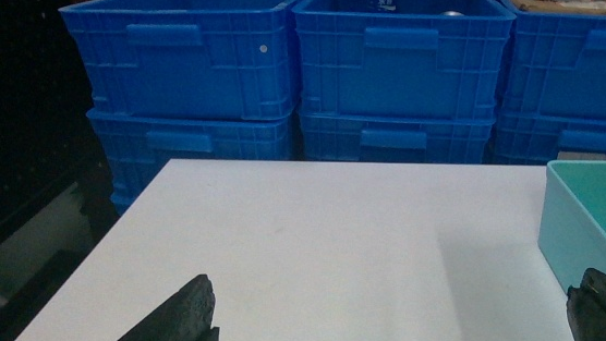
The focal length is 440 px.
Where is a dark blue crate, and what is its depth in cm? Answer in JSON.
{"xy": [332, 137], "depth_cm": 70.8}
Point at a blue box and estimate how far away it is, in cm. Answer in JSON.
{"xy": [190, 49], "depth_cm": 60.2}
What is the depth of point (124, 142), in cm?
68.2
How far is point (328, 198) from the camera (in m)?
0.580
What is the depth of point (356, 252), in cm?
48.7
